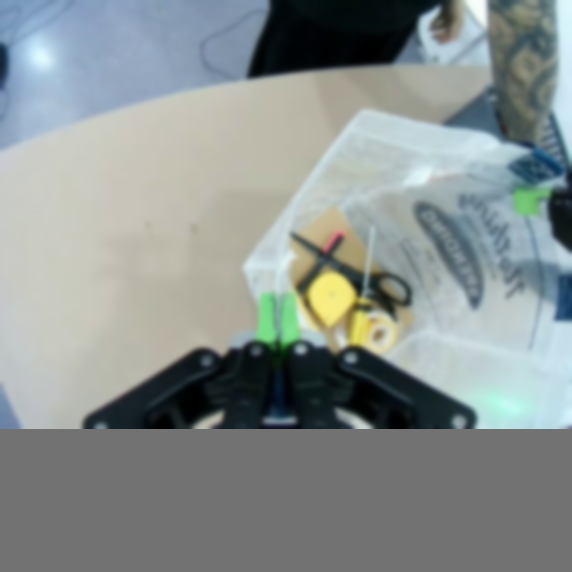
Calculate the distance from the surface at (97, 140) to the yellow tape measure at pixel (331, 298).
15.0 in
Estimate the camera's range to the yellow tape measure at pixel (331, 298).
14.9 in
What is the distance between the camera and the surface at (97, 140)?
15.1 in
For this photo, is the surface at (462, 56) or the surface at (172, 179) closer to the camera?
the surface at (172, 179)
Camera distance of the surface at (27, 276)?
13.2 in
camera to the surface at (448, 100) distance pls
21.0 in
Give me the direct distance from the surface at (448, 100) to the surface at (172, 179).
20.0 in
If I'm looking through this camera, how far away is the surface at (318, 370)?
3.8 in
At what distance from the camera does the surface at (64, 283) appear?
13.8 in
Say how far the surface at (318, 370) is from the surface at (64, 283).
15.9 in
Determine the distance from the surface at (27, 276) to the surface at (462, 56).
59.8 in
